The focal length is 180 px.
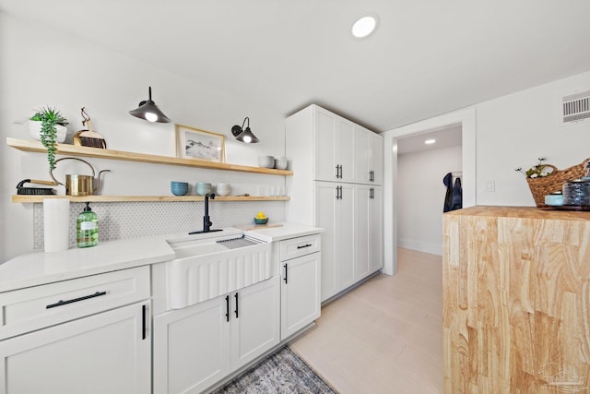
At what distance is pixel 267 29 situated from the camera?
1201 millimetres

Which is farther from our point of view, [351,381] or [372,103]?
[372,103]

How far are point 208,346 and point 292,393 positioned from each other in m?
0.61

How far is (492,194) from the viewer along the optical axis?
6.73ft

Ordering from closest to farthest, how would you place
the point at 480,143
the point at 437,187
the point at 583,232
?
the point at 583,232, the point at 480,143, the point at 437,187

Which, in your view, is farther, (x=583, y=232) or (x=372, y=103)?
(x=372, y=103)

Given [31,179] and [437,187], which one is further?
[437,187]

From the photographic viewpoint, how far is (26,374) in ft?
2.44

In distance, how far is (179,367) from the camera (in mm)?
1053

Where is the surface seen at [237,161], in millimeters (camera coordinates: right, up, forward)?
(-616, 374, 1977)

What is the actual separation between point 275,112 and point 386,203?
2189mm

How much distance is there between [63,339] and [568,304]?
7.09 feet

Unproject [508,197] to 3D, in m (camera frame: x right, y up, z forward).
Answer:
(2.26, -0.01, 1.96)

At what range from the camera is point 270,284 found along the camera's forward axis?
1.43m

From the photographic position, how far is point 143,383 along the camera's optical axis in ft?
3.16

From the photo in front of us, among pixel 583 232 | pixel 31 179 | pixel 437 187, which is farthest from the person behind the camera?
pixel 437 187

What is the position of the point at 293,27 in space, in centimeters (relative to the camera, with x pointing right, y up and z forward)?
(-1, 109, 118)

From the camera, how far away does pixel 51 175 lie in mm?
1175

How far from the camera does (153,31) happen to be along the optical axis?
1.24 meters

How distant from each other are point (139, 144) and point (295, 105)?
155cm

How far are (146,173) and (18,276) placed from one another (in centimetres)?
91

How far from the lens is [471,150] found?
216 centimetres

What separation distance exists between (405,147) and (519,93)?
2.01 m
